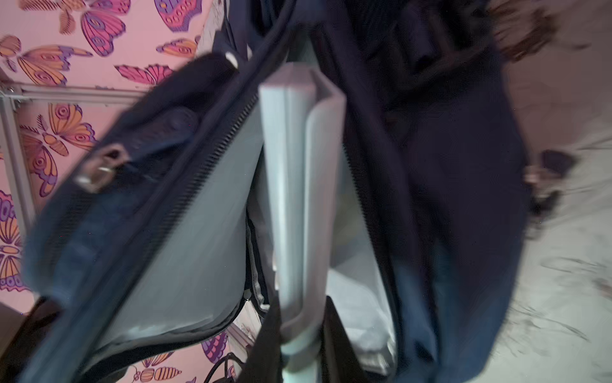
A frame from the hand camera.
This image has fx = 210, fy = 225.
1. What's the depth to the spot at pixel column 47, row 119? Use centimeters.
The spot at pixel column 47, row 119 lies at roughly 58 centimeters from the camera.
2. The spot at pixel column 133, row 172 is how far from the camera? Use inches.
The spot at pixel column 133, row 172 lies at roughly 4 inches from the camera.
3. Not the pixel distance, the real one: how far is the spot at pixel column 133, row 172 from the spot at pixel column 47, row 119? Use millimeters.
A straight line from the spot at pixel column 133, row 172 to the spot at pixel column 47, row 119 would be 796 millimeters long.
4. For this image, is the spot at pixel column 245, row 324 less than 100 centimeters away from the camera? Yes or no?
yes
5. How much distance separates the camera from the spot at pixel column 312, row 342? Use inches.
Seen from the camera, the spot at pixel column 312, row 342 lies at a depth of 3 inches.
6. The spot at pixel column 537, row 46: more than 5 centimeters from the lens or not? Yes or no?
yes
